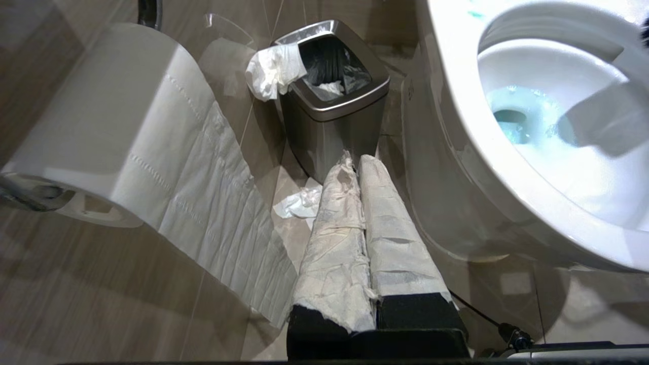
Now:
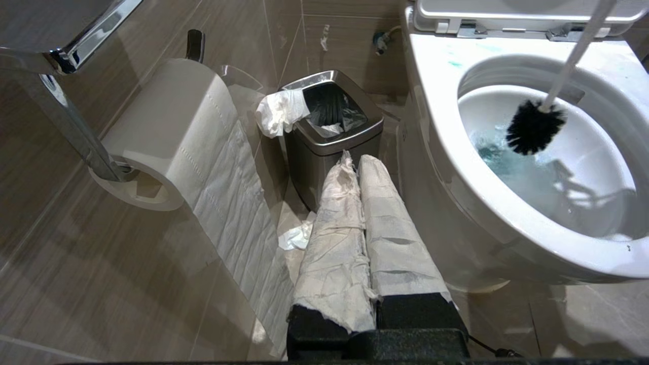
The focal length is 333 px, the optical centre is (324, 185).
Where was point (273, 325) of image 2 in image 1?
[270, 306]
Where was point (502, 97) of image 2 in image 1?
[528, 53]
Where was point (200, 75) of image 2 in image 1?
[155, 48]
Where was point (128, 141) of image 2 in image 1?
[51, 155]
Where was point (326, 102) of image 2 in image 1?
[325, 57]
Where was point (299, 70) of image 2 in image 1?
[295, 17]
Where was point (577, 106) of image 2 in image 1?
[612, 65]
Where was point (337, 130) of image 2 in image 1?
[338, 89]
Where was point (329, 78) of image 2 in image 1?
[329, 29]
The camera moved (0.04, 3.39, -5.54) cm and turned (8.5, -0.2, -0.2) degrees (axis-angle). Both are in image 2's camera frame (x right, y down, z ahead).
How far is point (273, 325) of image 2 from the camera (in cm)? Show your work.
Match in image 1: (270, 306)
Lens distortion: small
With the camera's turn undone = (270, 306) rotated by (-8.5, 0.2, 0.2) degrees = (267, 365)
Disparity in y = 365 - 325 = 40 px
Pixels from centre = 365 - 185 = 180 px
Depth = (focal length * move down - pixels from centre * move ahead) / disparity = (333 * 3.39 - 180 * (-5.54)) / 40 = (1128.87 - (-997.2)) / 40 = 2126.07 / 40 = 53.2 cm
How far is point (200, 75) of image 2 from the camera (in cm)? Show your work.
Match in image 1: (155, 48)
Lens distortion: small
With the camera's turn undone = (155, 48) rotated by (-8.5, 0.2, 0.2) degrees = (165, 102)
Disparity in x = 165 - 200 = -35 px
Pixels from centre = 165 - 324 = -159 px
Depth = (focal length * move right - pixels from centre * move ahead) / disparity = (333 * 0.04 - (-159) * (-5.54)) / (-35) = (13.32 - 880.86) / (-35) = -867.54 / (-35) = 24.8 cm
